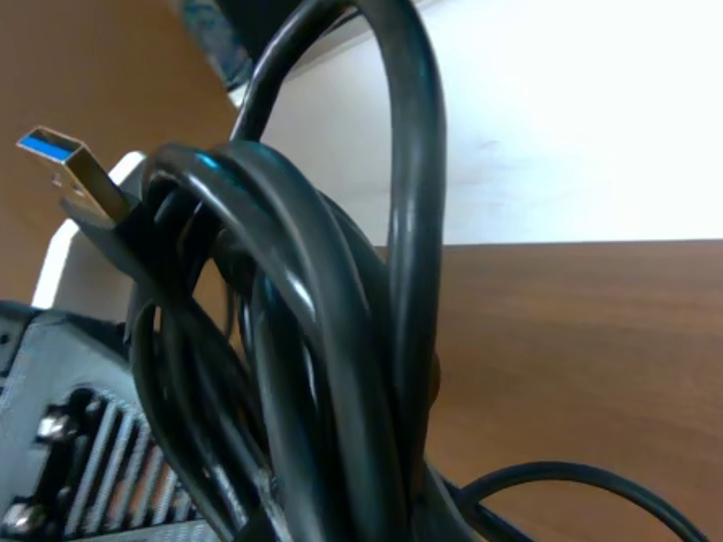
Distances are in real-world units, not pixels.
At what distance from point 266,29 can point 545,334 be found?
2.469 feet

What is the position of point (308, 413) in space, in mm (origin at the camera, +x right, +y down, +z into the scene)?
(-7, 20, 73)

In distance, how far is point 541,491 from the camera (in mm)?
459

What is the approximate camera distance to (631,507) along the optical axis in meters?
0.41

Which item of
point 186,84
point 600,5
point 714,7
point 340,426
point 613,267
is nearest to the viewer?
point 340,426

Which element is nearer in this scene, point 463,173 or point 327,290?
point 327,290

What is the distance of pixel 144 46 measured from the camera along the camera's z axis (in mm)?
942

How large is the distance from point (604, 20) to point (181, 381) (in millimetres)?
553

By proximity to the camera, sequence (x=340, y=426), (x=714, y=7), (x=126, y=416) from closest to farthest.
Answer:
(x=340, y=426) < (x=126, y=416) < (x=714, y=7)

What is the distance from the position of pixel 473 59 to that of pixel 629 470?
48.1cm

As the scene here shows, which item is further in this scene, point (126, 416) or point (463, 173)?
point (463, 173)

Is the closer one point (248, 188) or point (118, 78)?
point (248, 188)

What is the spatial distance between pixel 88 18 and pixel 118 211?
0.97m

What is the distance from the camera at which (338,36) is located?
77.3 cm

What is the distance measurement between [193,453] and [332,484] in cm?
6.8

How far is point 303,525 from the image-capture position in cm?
6.1

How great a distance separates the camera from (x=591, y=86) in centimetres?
56.3

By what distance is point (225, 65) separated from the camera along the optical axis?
1049 mm

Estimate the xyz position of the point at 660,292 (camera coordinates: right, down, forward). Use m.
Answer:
(0.327, 0.023, 0.566)

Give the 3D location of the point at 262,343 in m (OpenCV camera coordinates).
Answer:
(-0.014, 0.011, 0.078)

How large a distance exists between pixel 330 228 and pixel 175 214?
0.06m

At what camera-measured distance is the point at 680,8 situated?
0.46 meters

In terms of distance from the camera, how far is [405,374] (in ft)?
0.23
